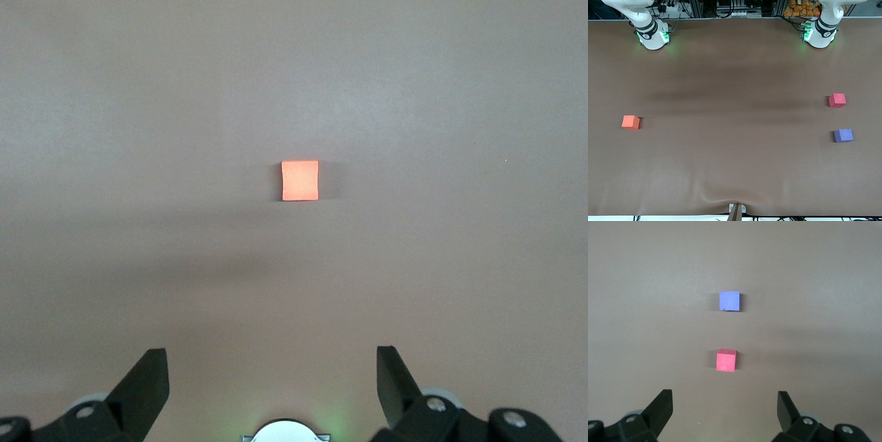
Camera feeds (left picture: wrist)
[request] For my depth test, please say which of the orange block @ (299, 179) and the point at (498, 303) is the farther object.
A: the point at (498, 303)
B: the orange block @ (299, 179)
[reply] A: the point at (498, 303)
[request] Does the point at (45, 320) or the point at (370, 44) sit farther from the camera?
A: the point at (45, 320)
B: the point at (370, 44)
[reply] A: the point at (45, 320)
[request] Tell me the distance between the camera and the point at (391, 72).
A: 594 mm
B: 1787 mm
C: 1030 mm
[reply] A: 594 mm
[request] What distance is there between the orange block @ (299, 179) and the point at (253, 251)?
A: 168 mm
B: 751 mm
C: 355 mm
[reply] A: 168 mm
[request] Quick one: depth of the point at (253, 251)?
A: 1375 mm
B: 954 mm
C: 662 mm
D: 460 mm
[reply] C: 662 mm
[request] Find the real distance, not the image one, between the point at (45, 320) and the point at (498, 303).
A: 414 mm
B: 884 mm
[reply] B: 884 mm
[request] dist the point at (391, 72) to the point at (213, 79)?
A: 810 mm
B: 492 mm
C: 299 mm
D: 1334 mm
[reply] C: 299 mm
